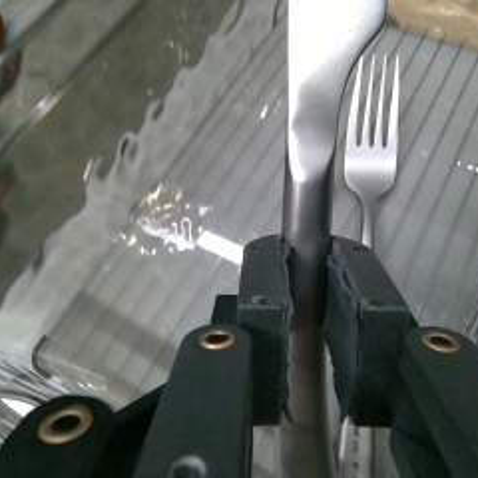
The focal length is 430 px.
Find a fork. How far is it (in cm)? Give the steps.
Pixel: (373, 138)
Opposite edges: (345, 149), (395, 151)
Size in pixels = √((395 - 345)² + (151 - 149)²) = 50 px
Real size ≈ 2.3 cm
Depth = focal length · real size / size in pixels = 430 · 2.3 / 50 = 19.8 cm
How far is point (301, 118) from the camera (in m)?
0.085
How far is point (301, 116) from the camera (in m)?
0.085
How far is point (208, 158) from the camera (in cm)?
21.4
